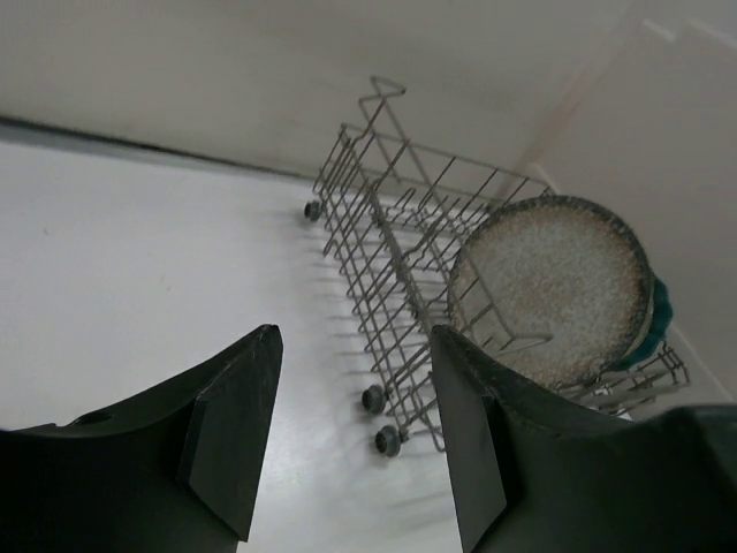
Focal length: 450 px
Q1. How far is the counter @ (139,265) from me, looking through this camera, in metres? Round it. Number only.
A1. 0.53

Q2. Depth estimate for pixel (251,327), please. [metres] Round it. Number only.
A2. 0.55

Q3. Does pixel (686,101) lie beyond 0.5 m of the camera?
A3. yes

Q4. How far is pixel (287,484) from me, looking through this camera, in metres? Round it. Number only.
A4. 0.45

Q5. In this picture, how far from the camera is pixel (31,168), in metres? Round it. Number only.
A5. 0.55

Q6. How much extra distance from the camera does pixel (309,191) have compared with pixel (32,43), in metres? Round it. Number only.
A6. 0.26

